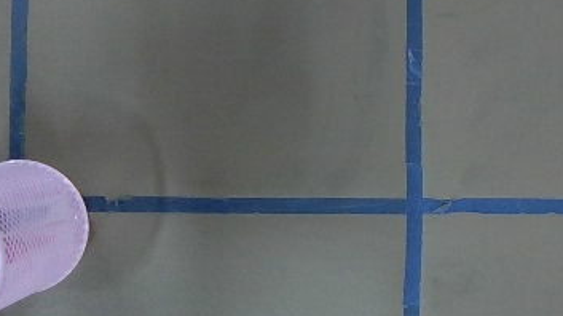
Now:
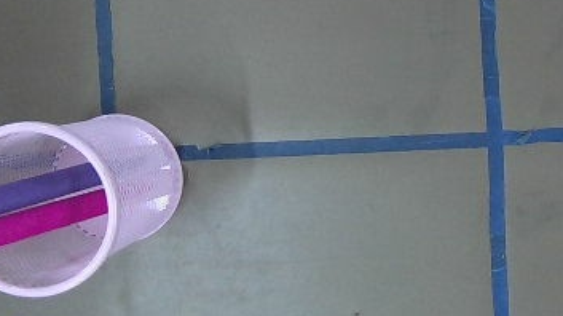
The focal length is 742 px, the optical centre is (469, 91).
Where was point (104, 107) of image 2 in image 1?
[12, 152]
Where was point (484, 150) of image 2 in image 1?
[402, 217]
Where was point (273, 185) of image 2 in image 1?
[182, 243]
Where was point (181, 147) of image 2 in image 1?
[89, 198]
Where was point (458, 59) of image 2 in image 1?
[381, 123]
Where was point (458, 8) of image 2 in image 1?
[384, 71]
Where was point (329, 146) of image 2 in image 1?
[243, 204]
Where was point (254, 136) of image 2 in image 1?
[166, 191]
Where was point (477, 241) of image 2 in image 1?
[390, 311]
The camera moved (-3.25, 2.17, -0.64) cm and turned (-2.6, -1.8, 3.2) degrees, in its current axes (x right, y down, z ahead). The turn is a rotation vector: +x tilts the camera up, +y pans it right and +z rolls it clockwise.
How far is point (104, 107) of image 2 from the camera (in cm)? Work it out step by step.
In image 1: (12, 152)
Lens distortion: small
With the camera's turn undone = (12, 152) rotated by (2.6, 1.8, -3.2) degrees = (48, 142)
Parallax in x = 48 - 104 = -56 px
Pixels from centre = 48 - 469 = -421 px
Depth = (focal length * move right - pixels from centre * move ahead) / parallax = (742 * (-3.25) - (-421) * (-0.64)) / (-56) = (-2411.5 - 269.44) / (-56) = -2680.94 / (-56) = 47.9 cm
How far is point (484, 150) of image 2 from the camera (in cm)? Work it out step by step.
In image 1: (402, 217)
Lens distortion: small
With the camera's turn undone = (402, 217) rotated by (2.6, 1.8, -3.2) degrees = (432, 185)
Parallax in x = 432 - 484 = -52 px
Pixels from centre = 432 - 469 = -37 px
Depth = (focal length * move right - pixels from centre * move ahead) / parallax = (742 * (-3.25) - (-37) * (-0.64)) / (-52) = (-2411.5 - 23.68) / (-52) = -2435.18 / (-52) = 46.8 cm
